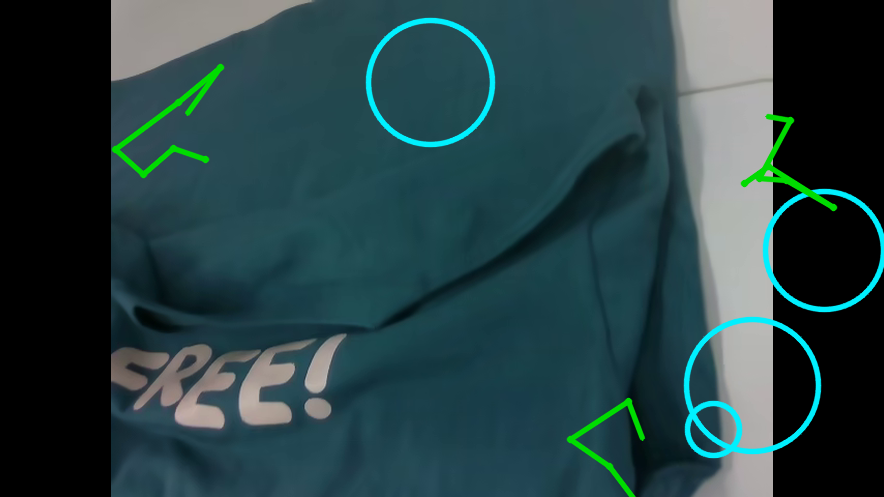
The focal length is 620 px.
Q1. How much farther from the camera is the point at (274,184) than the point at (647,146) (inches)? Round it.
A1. 5 inches

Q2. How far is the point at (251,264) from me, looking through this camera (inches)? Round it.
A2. 16 inches

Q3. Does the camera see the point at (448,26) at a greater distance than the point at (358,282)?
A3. yes

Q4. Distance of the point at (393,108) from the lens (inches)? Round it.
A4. 16 inches

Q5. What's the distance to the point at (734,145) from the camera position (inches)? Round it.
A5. 12 inches

